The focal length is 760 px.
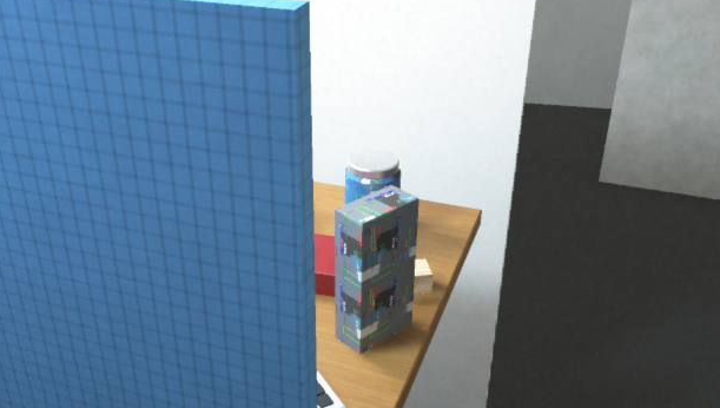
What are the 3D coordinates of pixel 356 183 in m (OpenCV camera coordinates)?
(-0.005, -0.029, 1.095)

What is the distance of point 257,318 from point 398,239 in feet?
1.383

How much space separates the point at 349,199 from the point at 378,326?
0.258 metres

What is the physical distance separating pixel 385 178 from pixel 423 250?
12.1cm

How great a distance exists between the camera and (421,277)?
100.8cm

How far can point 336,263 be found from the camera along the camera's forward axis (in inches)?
34.81

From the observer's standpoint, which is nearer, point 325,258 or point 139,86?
point 139,86

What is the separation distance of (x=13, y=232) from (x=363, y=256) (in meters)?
0.412

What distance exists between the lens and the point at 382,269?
0.878m

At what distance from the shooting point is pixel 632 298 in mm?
2383

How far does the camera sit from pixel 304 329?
467 mm

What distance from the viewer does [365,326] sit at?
0.897 m

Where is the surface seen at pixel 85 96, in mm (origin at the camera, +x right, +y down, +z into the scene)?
(-160, -63, 439)

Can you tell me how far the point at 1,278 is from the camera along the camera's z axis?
0.541 meters

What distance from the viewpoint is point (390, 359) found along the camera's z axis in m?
0.905

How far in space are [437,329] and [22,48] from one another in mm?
1410

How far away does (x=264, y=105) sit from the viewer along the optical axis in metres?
0.402

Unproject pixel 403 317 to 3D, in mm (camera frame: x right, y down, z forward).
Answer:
(54, 140, 945)

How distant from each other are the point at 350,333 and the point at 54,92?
1.774 feet
